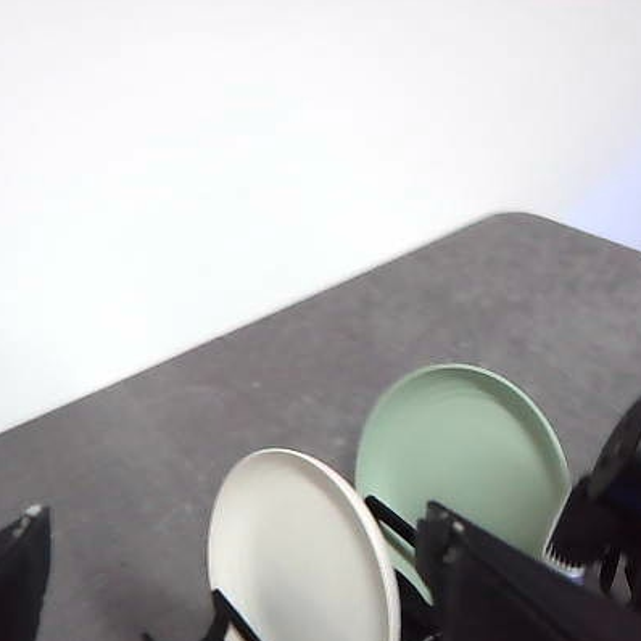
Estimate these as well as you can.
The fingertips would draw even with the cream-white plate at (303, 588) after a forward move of 0.339 metres.
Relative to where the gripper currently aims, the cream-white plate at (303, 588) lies 0.050 metres to the right and 0.262 metres down.
